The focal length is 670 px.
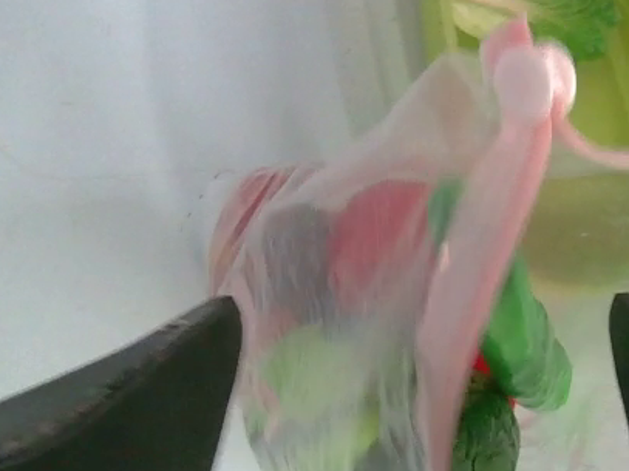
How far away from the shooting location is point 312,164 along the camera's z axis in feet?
1.696

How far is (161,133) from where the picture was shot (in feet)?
1.608

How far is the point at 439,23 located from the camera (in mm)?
501

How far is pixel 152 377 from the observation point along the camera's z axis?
0.355 feet

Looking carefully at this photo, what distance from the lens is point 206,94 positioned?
50.7 centimetres

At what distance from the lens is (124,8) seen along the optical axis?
50.6cm

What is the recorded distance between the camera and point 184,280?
1.541ft

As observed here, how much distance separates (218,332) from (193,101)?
388 millimetres

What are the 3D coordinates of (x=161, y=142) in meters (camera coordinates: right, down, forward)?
(-0.103, -0.065, 0.488)

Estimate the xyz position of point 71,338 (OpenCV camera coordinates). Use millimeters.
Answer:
(-146, 64, 442)

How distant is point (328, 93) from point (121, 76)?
0.151m

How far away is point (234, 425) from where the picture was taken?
0.455m

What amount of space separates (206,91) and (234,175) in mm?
66

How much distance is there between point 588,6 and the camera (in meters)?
0.548

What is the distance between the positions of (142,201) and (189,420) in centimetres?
36.7

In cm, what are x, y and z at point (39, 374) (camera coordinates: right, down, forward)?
(-16.1, 8.3, 43.3)
